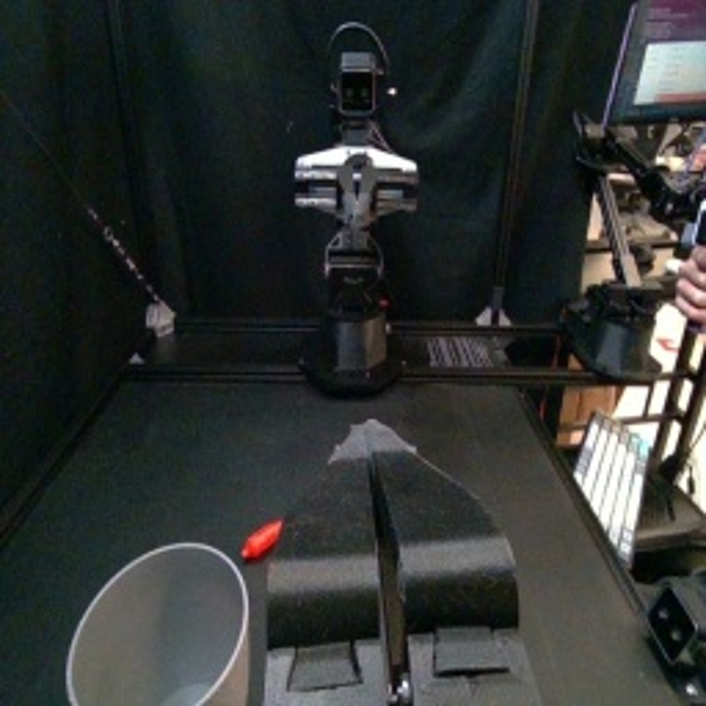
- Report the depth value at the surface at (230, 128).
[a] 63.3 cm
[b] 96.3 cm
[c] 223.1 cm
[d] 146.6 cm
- [b]
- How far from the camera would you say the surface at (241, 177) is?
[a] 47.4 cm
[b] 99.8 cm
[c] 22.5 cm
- [b]
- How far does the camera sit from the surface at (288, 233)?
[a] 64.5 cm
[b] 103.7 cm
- [b]
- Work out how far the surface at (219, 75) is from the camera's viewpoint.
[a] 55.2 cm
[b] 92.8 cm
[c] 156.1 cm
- [b]
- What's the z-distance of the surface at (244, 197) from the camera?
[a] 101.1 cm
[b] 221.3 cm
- [a]
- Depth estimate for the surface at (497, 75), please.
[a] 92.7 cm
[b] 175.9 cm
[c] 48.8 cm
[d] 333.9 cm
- [a]
